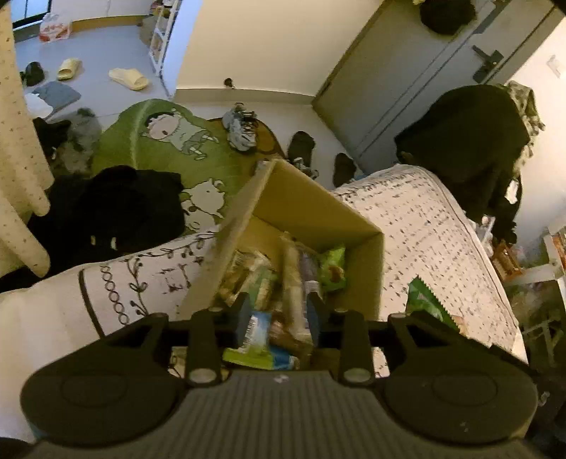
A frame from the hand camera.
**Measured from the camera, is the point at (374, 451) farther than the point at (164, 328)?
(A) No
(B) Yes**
(A) No

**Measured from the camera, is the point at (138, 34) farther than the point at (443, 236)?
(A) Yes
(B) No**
(A) Yes

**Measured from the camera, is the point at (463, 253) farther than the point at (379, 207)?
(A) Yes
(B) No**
(A) Yes

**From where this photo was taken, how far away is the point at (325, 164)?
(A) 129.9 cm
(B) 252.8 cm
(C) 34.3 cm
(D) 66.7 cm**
(A) 129.9 cm

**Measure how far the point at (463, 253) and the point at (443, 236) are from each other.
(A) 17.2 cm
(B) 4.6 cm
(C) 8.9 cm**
(C) 8.9 cm

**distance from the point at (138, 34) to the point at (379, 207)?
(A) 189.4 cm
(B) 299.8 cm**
(A) 189.4 cm

